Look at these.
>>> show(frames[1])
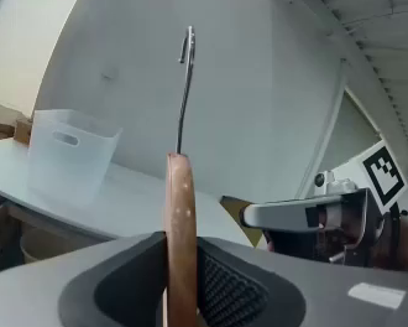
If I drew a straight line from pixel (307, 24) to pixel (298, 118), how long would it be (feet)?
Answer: 2.9
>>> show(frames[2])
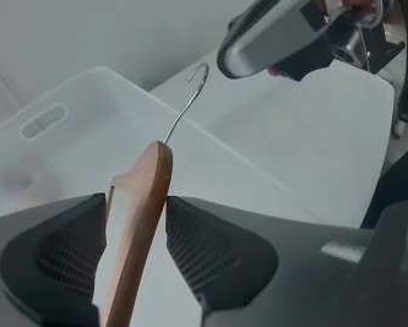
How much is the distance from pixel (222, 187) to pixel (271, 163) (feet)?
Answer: 0.4
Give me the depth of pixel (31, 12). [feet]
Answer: 0.7
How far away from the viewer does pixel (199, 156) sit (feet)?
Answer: 1.4
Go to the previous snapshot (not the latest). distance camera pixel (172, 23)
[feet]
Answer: 3.3
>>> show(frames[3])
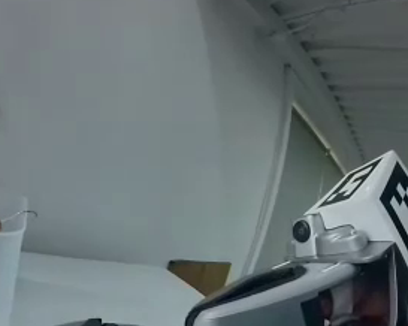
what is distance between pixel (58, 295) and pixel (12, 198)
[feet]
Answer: 1.0
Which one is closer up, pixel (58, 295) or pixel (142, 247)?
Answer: pixel (58, 295)
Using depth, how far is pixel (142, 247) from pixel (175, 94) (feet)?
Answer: 2.7
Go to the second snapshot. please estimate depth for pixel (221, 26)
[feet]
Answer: 2.8
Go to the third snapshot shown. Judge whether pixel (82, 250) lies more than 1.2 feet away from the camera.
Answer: Yes
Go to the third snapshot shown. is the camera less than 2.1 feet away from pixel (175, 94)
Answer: No
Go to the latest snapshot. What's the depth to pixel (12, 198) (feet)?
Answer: 1.4
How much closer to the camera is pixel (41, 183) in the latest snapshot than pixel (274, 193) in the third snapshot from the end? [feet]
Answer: 3.2
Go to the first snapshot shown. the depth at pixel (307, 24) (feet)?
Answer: 4.5
